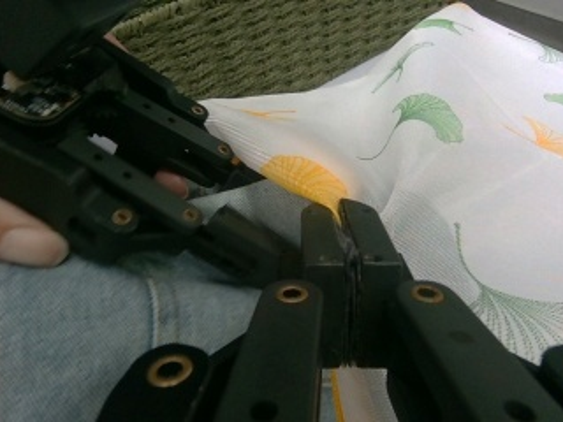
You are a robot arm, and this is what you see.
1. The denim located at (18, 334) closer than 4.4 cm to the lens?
No.
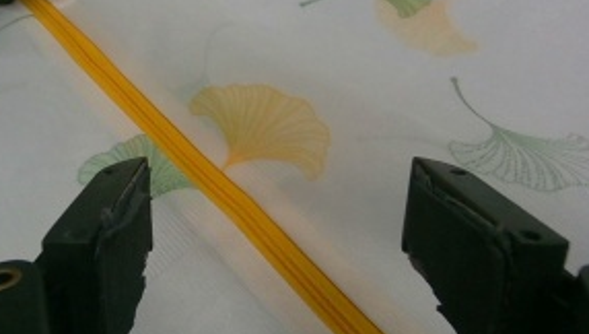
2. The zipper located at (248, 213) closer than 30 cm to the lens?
Yes.
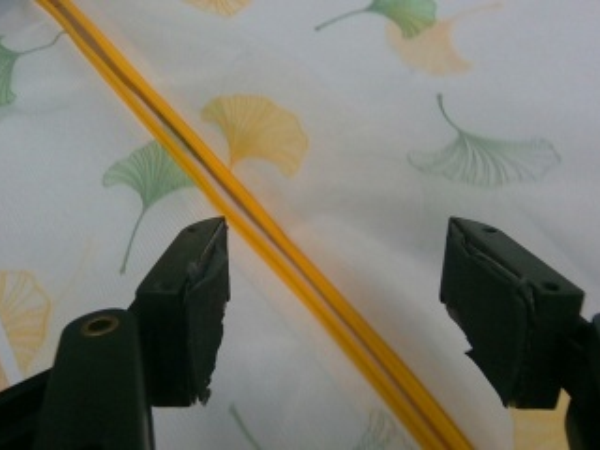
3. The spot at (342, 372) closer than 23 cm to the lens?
Yes.
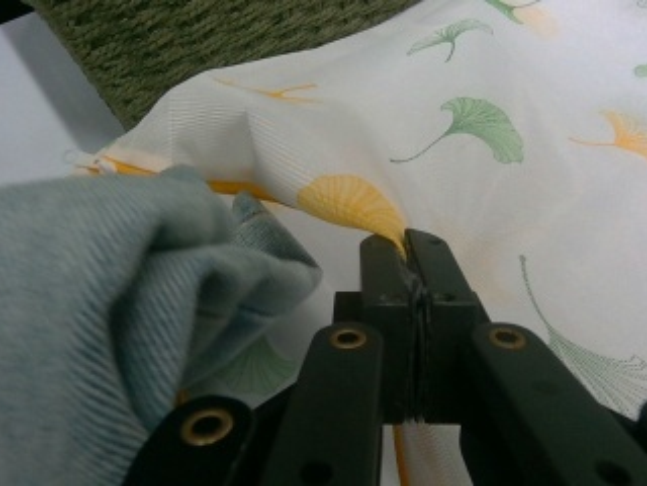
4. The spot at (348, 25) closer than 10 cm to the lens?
No.
